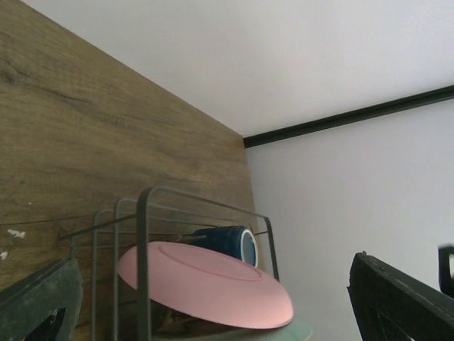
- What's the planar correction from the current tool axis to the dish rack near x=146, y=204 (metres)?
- 0.052 metres left, 0.053 metres down
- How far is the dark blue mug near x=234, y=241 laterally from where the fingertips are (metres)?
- 0.032 metres right
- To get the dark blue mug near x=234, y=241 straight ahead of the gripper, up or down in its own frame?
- down
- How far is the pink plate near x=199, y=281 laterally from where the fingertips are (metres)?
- 0.014 metres left
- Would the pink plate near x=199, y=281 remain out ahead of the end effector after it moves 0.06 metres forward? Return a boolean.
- true
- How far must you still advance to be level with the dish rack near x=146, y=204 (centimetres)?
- 12.6 centimetres
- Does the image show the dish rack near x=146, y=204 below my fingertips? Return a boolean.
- false
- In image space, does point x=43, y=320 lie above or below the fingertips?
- below
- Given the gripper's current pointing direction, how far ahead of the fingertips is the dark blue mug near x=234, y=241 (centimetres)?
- 29.8 centimetres
